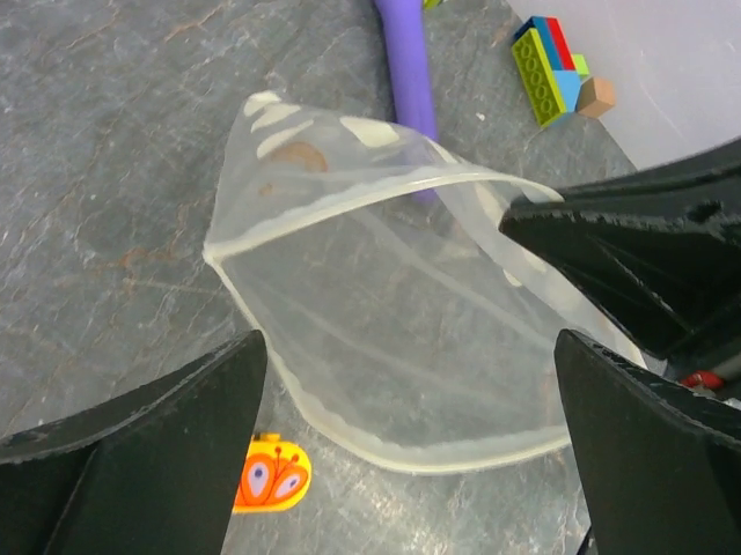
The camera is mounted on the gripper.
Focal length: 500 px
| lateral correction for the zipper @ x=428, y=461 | right |
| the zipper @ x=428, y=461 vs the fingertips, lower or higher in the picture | lower |
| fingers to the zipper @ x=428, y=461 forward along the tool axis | 50 millimetres |
